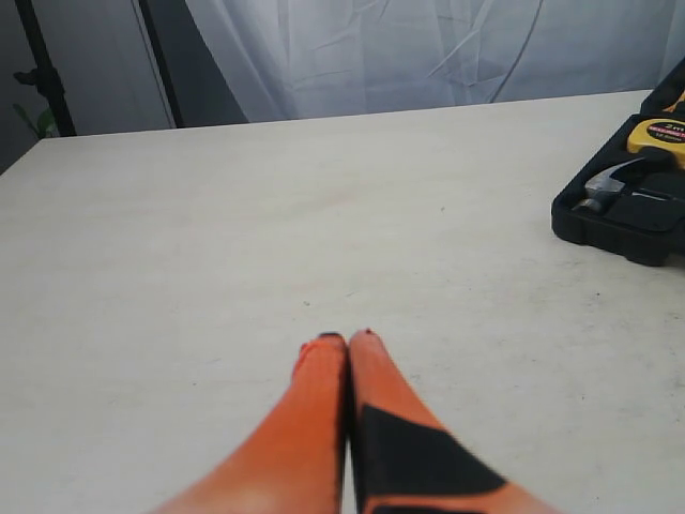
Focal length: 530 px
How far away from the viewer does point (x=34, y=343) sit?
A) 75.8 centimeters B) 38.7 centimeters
B) 38.7 centimeters
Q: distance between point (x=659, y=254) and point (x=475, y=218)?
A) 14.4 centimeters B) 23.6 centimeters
A) 14.4 centimeters
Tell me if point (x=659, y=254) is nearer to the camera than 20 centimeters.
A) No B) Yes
A) No
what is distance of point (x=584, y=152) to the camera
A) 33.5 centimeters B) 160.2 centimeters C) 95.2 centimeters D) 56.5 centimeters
D) 56.5 centimeters
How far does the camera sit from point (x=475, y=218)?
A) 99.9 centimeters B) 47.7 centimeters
B) 47.7 centimeters
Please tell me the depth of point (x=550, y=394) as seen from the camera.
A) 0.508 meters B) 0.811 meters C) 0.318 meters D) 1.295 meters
C) 0.318 meters
